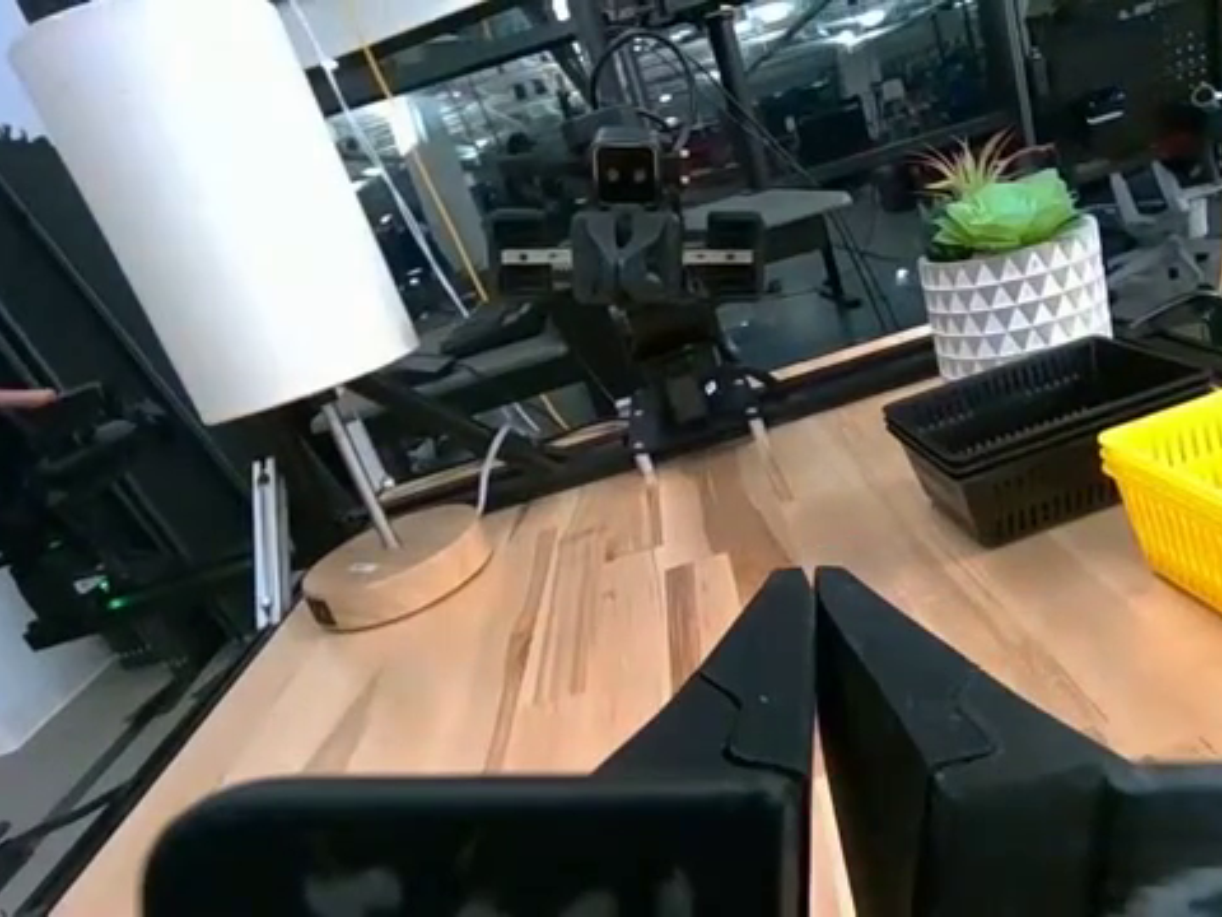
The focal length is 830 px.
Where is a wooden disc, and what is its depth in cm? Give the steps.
Position in the image: (398, 566)
Endpoints: (308, 603), (484, 536)
Apparent span = √((484 - 308)² + (603 - 536)²) = 188 px
Physical span ≈ 13.6 cm
Depth = focal length · physical span / apparent span = 830 · 13.6 / 188 = 60.0 cm
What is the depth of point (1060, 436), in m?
0.45
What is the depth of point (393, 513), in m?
0.81
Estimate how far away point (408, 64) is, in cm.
340.6
